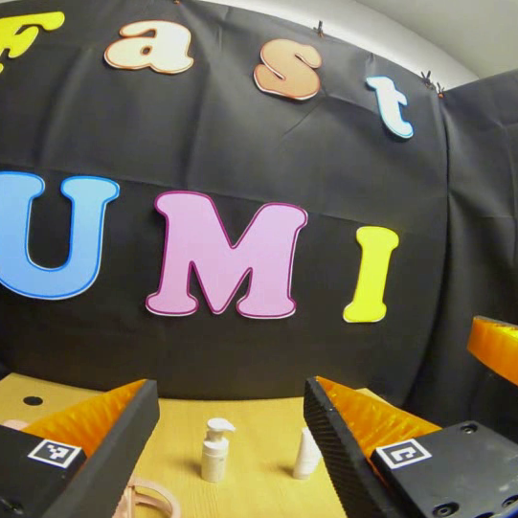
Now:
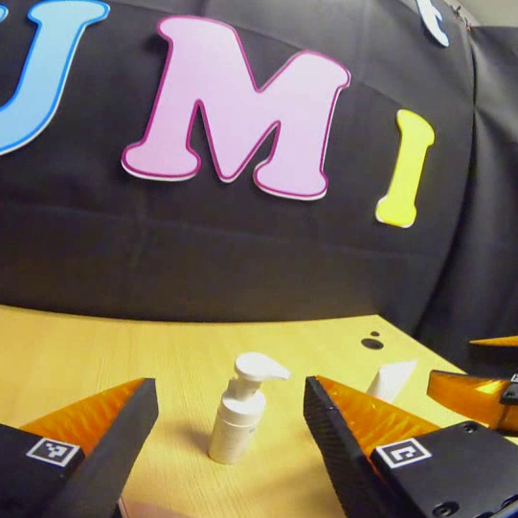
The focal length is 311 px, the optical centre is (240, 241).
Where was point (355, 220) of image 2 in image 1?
[326, 325]
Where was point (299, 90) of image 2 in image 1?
[264, 240]
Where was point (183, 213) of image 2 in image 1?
[190, 334]
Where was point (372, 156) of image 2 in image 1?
[335, 273]
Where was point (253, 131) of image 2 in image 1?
[232, 278]
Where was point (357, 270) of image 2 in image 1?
[334, 361]
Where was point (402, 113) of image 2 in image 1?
[362, 230]
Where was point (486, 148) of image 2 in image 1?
[460, 228]
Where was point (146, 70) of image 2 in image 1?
[153, 239]
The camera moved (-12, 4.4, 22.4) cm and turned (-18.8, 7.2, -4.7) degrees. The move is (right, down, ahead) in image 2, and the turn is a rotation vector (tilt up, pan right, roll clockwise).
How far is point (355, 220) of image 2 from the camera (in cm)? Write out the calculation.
Same point in image 1: (326, 325)
Lens distortion: too large to triangulate
Depth by eye ≈ 57.1 cm
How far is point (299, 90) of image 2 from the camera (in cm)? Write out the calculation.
Same point in image 1: (264, 240)
Lens distortion: too large to triangulate
Depth by eye ≈ 44.0 cm
